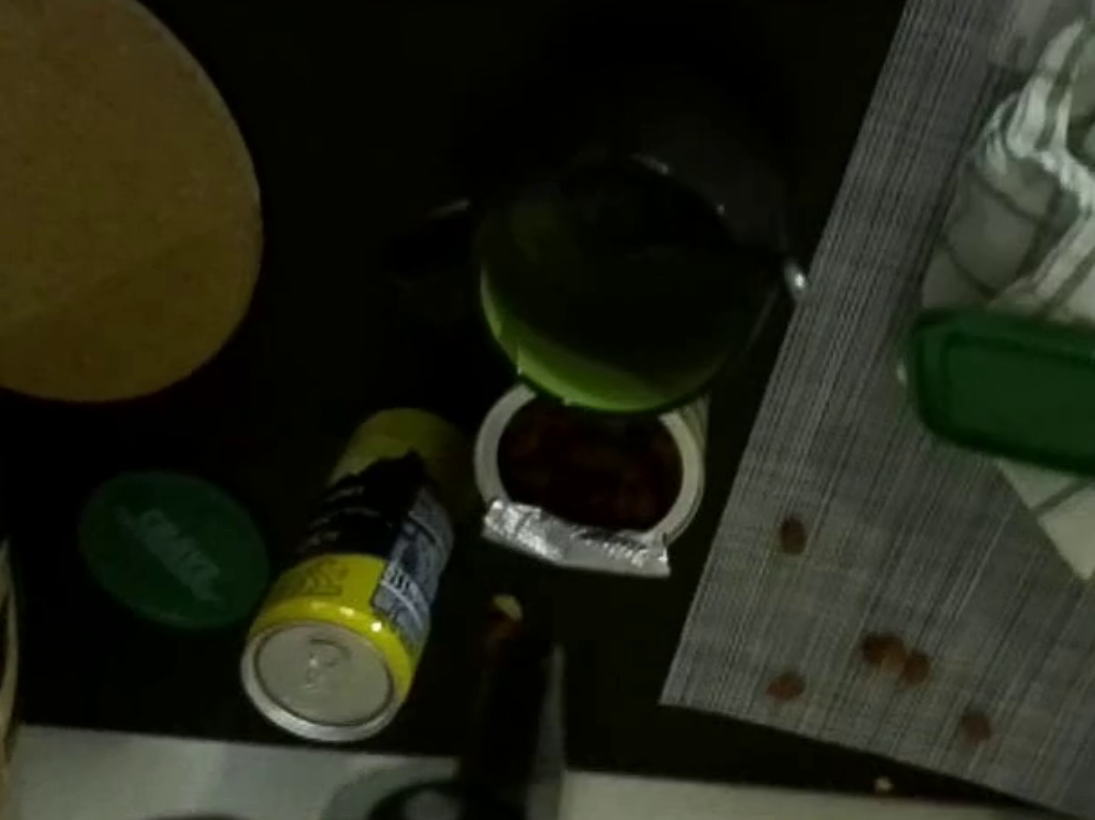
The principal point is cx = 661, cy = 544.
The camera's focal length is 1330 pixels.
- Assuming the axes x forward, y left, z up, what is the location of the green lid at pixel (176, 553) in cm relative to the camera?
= 60.3, 22.1, -0.4
